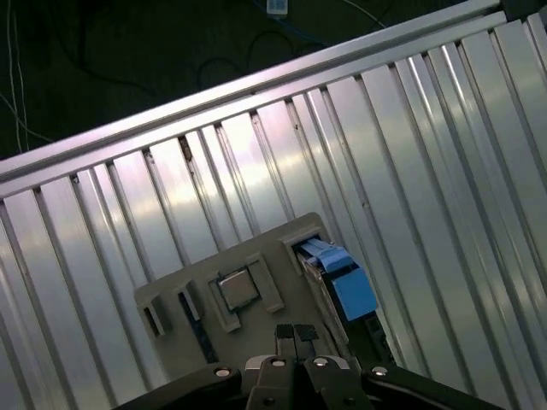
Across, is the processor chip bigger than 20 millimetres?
yes
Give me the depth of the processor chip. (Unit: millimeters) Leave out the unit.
337
